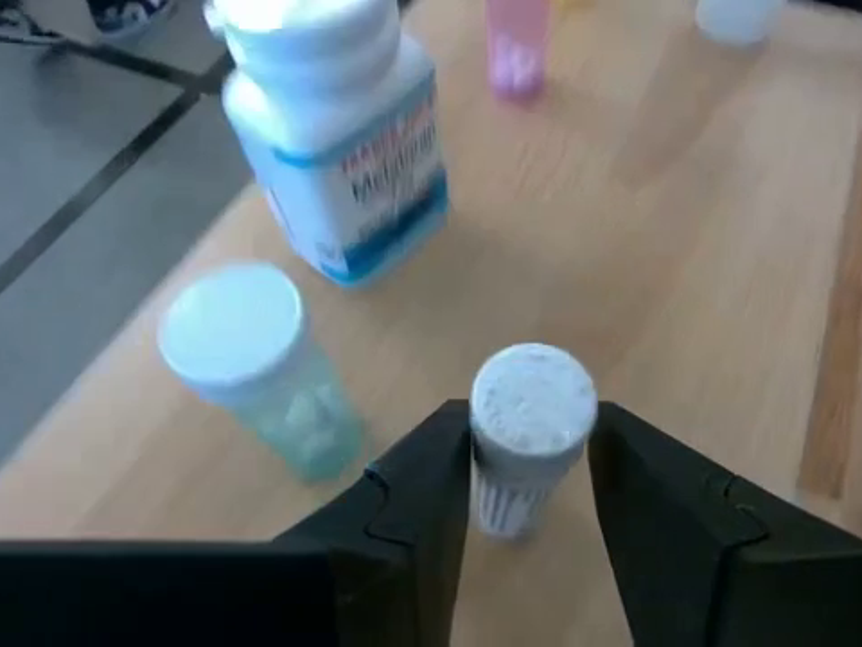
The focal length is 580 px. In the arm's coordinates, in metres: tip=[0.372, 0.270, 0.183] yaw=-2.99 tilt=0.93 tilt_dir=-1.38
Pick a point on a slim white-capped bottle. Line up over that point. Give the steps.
Slim white-capped bottle: at (534, 399)
Going straight down, the gripper lands at: (540, 430)
Gap right in the image ~ -0.002 m
Gap up in the image ~ -0.005 m (measured in the arm's xy plane; from this camera angle, the point appears above the landing spot)
Image right, in the arm's axes = (cos(yaw), sin(yaw)) = (cos(-2.99), sin(-2.99)) = (-0.989, -0.151)
Image up, in the arm's axes = (-sin(yaw), cos(yaw)) = (0.151, -0.989)
Move = gap right * image right + gap up * image up = -0.002 * (-0.989, -0.151) + (-0.005) * (0.151, -0.989) = (0.001, 0.005) m
Goal = tip + move = (0.372, 0.270) + (0.001, 0.005) = (0.373, 0.275) m
Length of the move = sqrt(0.001**2 + 0.005**2) = 0.005 m
Lined up before moving (within 0.02 m)? 0.005 < 0.02, so yes
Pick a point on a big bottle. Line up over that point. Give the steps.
Big bottle: at (340, 146)
Going straight down, the gripper lands at: (540, 430)
Gap right in the image ~ -0.046 m
Gap up in the image ~ 0.070 m
Image right, in the arm's axes = (cos(yaw), sin(yaw)) = (cos(-2.99), sin(-2.99)) = (-0.989, -0.151)
Image up, in the arm's axes = (-sin(yaw), cos(yaw)) = (0.151, -0.989)
Move = gap right * image right + gap up * image up = -0.046 * (-0.989, -0.151) + 0.070 * (0.151, -0.989) = (0.056, -0.062) m
Goal = tip + move = (0.372, 0.270) + (0.056, -0.062) = (0.428, 0.208) m
Length of the move = sqrt(0.056**2 + (-0.062)**2) = 0.084 m
Lined up before moving (within 0.02 m)? 0.084 >= 0.02, so no
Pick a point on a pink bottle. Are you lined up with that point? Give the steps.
Pink bottle: at (516, 44)
Going straight down, the gripper lands at: (540, 430)
Gap right in the image ~ 0.000 m
Gap up in the image ~ 0.164 m
Image right, in the arm's axes = (cos(yaw), sin(yaw)) = (cos(-2.99), sin(-2.99)) = (-0.989, -0.151)
Image up, in the arm's axes = (-sin(yaw), cos(yaw)) = (0.151, -0.989)
Move = gap right * image right + gap up * image up = 0.000 * (-0.989, -0.151) + 0.164 * (0.151, -0.989) = (0.025, -0.162) m
Goal = tip + move = (0.372, 0.270) + (0.025, -0.162) = (0.397, 0.108) m
Length of the move = sqrt(0.025**2 + (-0.162)**2) = 0.164 m
Lined up (within 0.02 m)? 0.164 >= 0.02, so no
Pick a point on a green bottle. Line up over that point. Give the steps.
Green bottle: at (250, 360)
Going straight down, the gripper lands at: (540, 430)
Gap right in the image ~ -0.052 m
Gap up in the image ~ 0.008 m
Image right, in the arm's axes = (cos(yaw), sin(yaw)) = (cos(-2.99), sin(-2.99)) = (-0.989, -0.151)
Image up, in the arm's axes = (-sin(yaw), cos(yaw)) = (0.151, -0.989)
Move = gap right * image right + gap up * image up = -0.052 * (-0.989, -0.151) + 0.008 * (0.151, -0.989) = (0.053, 0.000) m
Goal = tip + move = (0.372, 0.270) + (0.053, 0.000) = (0.425, 0.270) m
Length of the move = sqrt(0.053**2 + 0.000**2) = 0.053 m
Lined up before moving (within 0.02 m)? 0.053 >= 0.02, so no
